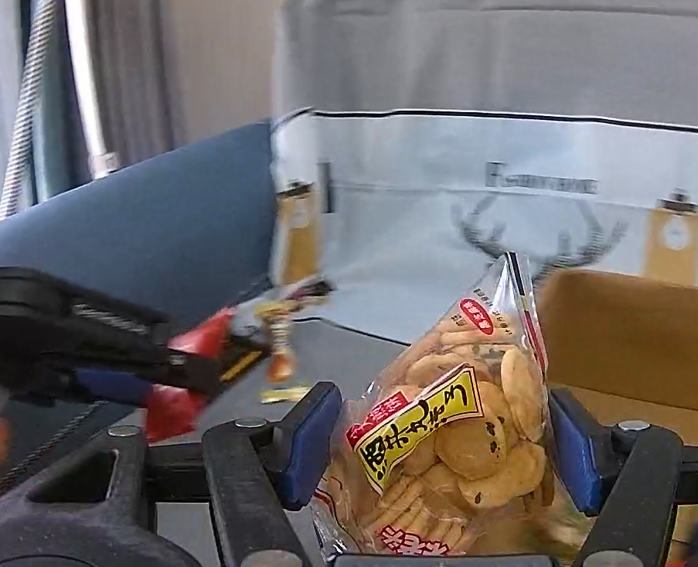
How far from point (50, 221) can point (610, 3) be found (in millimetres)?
597

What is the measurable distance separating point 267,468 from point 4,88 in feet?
3.689

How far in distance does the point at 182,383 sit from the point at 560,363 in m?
0.283

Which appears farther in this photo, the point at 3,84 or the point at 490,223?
the point at 3,84

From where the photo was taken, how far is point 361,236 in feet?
2.304

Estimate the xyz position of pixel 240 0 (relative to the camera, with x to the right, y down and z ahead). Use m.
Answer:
(-0.212, -0.503, 0.947)

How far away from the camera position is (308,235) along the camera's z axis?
2.164 ft

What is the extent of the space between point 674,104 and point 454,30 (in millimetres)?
265

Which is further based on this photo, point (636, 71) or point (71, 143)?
point (71, 143)

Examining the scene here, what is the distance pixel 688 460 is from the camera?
0.266ft

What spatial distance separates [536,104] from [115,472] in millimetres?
606

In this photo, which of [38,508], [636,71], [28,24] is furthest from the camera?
[28,24]

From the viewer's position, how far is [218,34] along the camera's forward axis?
39.21 inches

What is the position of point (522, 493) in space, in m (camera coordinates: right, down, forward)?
(0.037, 0.047, 0.118)

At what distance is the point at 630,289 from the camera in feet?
1.197

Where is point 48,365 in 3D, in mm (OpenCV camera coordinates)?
(-129, 35, 222)

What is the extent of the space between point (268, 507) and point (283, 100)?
63.7cm

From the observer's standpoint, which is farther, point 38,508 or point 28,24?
point 28,24

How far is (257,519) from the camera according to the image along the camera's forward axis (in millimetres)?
70

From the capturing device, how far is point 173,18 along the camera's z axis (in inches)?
40.06

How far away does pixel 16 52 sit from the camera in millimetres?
848

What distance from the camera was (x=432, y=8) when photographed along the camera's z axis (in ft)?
2.046

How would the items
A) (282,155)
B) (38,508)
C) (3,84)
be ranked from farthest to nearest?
1. (3,84)
2. (282,155)
3. (38,508)
